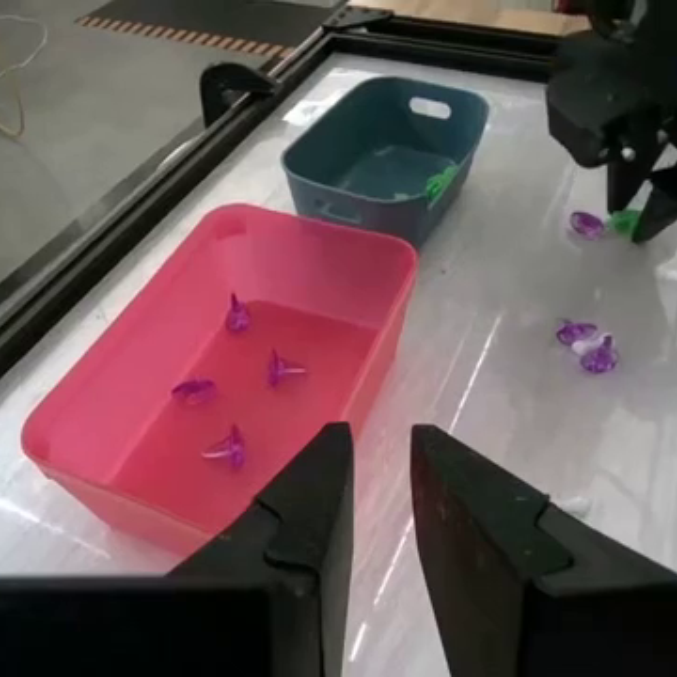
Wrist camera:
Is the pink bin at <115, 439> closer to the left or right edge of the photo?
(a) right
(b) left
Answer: (b) left
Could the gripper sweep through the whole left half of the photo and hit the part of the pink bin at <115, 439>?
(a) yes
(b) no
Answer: (a) yes
